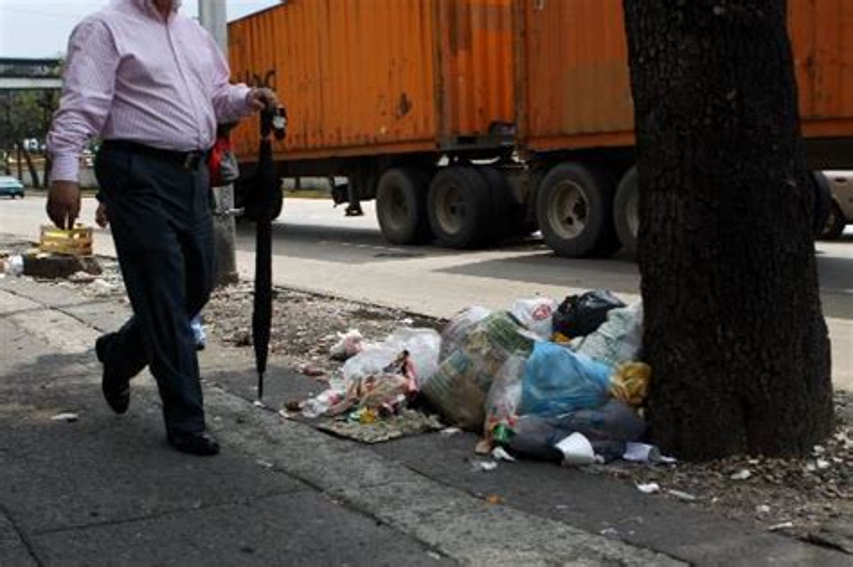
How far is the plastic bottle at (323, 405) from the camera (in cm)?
537.5
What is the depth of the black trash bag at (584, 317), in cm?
547.7
